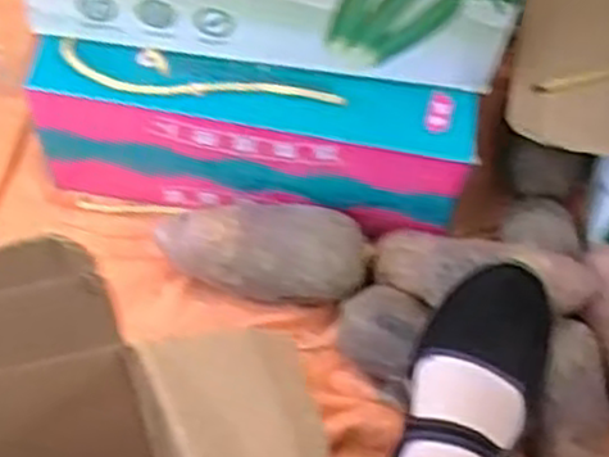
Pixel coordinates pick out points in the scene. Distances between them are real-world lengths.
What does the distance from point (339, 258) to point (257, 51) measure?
165 mm

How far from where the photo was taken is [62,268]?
10.51 inches

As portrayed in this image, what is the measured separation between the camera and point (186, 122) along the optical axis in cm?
68.8

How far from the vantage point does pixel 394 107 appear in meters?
0.694

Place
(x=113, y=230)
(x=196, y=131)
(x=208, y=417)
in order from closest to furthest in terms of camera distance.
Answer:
(x=208, y=417)
(x=196, y=131)
(x=113, y=230)

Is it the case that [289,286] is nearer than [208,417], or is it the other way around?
[208,417]

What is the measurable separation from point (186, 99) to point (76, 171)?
0.443ft

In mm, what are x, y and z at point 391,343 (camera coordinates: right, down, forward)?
(64, 84, 677)

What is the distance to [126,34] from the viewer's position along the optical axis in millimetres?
690

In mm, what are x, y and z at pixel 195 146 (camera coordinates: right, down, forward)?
(-83, -62, 700)

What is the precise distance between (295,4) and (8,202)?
31.1cm

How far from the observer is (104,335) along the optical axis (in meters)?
0.318

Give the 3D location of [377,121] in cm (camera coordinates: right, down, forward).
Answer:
(5.4, -7.9, 68.8)

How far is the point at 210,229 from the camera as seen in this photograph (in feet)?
2.344

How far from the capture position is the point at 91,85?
686 mm

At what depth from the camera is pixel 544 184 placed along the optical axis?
0.788 metres

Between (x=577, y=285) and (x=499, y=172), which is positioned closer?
(x=577, y=285)

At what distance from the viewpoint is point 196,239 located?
2.354 feet

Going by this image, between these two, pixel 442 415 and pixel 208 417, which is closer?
pixel 208 417

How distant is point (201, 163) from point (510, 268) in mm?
250

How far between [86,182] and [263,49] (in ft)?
0.640

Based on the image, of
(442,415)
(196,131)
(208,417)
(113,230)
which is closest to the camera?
(208,417)

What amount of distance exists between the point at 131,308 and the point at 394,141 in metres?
0.250
